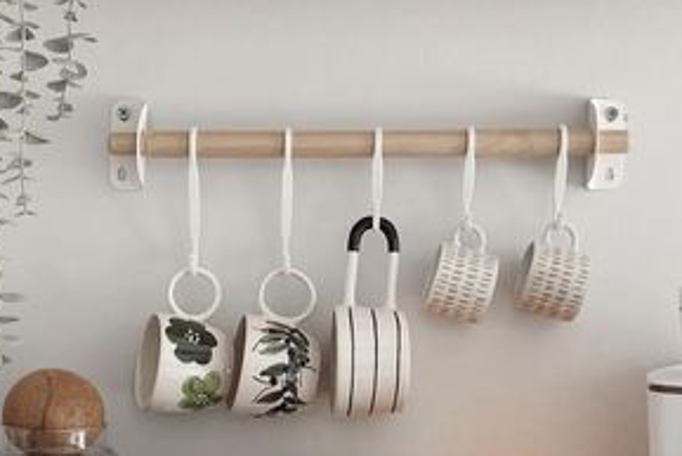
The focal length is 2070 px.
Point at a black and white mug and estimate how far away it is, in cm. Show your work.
Pixel: (371, 339)
Edge pixels: (369, 417), (371, 218)
Size in the image = √((371 - 369)² + (417 - 218)²) = 199 px
Real size ≈ 15.1 cm
Distance from the camera = focal length · real size / size in the image = 2070 · 15.1 / 199 = 157.1 cm
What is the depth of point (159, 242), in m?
1.652
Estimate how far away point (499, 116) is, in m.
1.648
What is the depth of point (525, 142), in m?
1.615
